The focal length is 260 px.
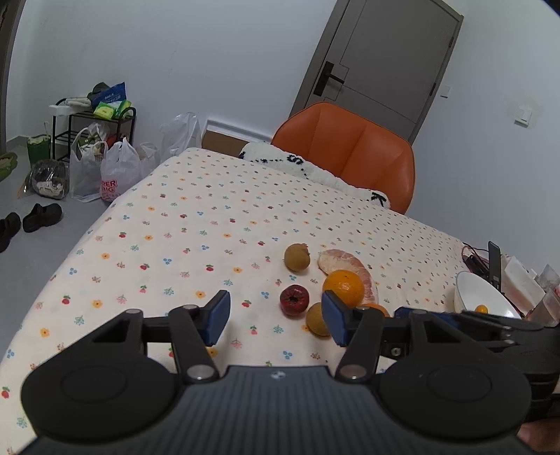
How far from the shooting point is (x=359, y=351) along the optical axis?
0.232 feet

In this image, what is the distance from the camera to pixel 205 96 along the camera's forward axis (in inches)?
56.55

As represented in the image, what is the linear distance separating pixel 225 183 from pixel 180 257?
17.8 cm

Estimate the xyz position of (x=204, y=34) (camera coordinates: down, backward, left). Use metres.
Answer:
(-1.221, -1.200, 0.448)

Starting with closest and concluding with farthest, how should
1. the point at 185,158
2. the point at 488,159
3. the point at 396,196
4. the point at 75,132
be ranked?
the point at 185,158 → the point at 396,196 → the point at 488,159 → the point at 75,132

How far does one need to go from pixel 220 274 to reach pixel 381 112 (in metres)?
1.73

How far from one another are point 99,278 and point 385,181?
791 mm

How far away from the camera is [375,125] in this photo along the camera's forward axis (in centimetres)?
81.2

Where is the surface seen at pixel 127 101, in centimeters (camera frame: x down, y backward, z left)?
(-86.0, -131.9, 97.4)

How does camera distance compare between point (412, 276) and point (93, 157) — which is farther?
point (93, 157)

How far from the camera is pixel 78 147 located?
1145mm

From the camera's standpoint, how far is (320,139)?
81.0 cm

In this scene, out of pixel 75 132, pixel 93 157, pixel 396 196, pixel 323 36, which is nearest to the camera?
pixel 396 196

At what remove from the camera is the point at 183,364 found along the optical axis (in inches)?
2.44

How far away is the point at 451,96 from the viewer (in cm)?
124.6

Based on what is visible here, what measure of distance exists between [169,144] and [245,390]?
156.3cm

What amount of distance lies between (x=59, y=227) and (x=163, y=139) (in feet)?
2.58

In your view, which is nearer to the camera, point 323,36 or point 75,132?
point 323,36

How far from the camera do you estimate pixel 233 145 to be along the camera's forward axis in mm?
1550

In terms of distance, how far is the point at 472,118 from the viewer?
3.508ft

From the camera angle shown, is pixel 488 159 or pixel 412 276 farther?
pixel 488 159

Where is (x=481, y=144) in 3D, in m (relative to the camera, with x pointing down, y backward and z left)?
(-0.473, -1.006, -1.074)

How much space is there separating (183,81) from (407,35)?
4.963 ft
